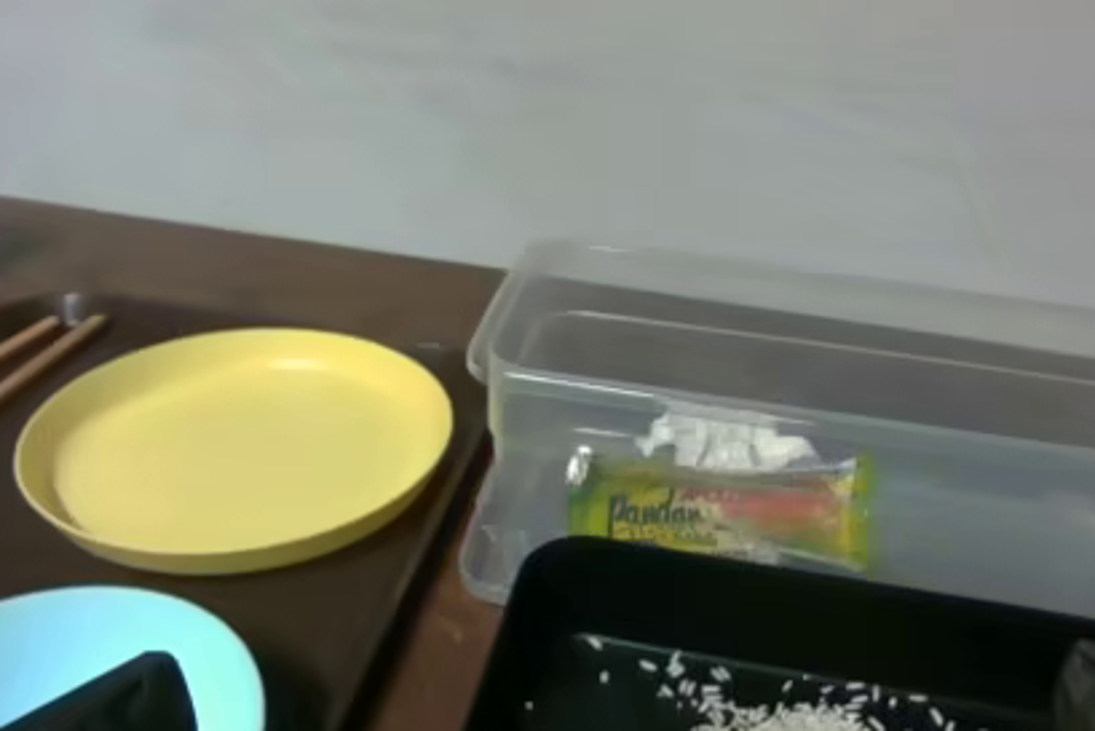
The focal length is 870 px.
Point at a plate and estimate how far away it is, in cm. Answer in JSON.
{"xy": [244, 443], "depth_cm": 40.5}
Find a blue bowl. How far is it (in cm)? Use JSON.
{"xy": [1, 657], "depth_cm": 25.1}
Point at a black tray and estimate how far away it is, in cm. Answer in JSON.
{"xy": [809, 630], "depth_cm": 30.6}
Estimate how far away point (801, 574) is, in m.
0.301
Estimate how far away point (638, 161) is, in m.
0.569
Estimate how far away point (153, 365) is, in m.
0.434
